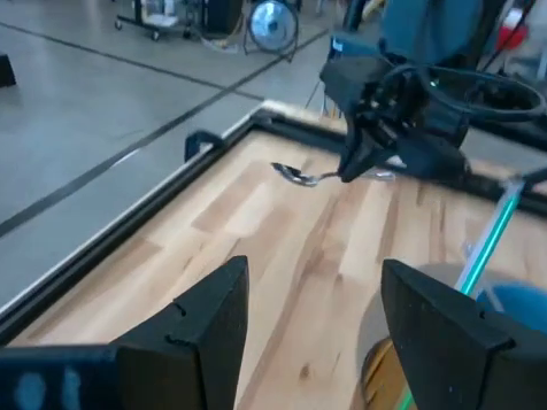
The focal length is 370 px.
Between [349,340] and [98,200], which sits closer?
[349,340]

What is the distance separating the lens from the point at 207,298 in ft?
0.256

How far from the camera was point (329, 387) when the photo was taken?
37.1cm

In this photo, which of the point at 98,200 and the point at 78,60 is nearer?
the point at 98,200

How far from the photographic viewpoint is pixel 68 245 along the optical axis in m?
1.647

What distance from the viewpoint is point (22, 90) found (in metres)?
2.792

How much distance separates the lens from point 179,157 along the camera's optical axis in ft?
7.621

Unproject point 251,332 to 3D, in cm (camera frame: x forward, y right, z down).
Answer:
(41.2, -2.5, 14.2)

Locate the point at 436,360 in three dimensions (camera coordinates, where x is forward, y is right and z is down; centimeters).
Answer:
(7.4, 3.3, 3.2)

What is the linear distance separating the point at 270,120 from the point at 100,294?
1.736 feet

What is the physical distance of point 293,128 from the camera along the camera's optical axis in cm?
82.1

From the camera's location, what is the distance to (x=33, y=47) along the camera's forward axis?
349.0 centimetres

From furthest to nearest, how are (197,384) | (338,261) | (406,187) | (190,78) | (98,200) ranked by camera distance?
(190,78) > (98,200) > (406,187) > (338,261) > (197,384)

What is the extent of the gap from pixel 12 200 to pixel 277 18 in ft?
9.934

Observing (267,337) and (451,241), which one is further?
(451,241)

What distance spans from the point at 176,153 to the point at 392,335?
7.786 ft

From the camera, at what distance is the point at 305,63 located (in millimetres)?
4136

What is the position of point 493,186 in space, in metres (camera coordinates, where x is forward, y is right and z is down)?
(0.695, 0.422, -0.035)

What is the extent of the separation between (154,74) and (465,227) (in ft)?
10.825

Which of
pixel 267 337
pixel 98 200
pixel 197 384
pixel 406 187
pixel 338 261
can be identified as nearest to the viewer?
pixel 197 384

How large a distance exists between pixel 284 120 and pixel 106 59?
3316mm

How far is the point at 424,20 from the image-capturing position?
26.8cm

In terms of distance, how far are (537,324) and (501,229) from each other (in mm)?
296
